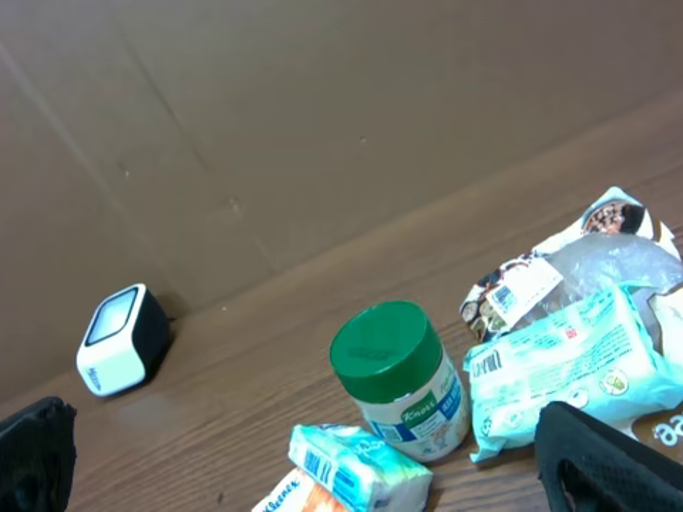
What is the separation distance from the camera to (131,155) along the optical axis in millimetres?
589

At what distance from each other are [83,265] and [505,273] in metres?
0.59

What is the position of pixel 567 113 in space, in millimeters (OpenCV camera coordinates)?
(274, -174, 574)

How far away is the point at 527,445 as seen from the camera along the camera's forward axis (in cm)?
27.5

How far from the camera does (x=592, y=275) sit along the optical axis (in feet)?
1.00

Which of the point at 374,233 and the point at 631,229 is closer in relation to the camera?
the point at 631,229

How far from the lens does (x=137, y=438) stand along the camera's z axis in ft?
1.54

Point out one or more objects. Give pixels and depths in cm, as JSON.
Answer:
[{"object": "brown board", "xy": [290, 115], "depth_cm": 57.0}]

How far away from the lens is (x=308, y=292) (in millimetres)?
567

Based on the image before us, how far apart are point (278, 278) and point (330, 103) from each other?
0.25 meters

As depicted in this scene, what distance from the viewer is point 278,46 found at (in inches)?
20.91

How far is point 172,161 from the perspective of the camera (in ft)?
1.95

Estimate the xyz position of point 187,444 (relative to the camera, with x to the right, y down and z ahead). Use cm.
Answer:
(-14.5, 17.7, 42.5)

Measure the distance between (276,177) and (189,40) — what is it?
19.1 centimetres

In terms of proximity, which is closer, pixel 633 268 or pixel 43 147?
pixel 633 268

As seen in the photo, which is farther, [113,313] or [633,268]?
[113,313]

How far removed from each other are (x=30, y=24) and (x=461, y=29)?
498 millimetres

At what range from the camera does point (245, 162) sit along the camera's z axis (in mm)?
596
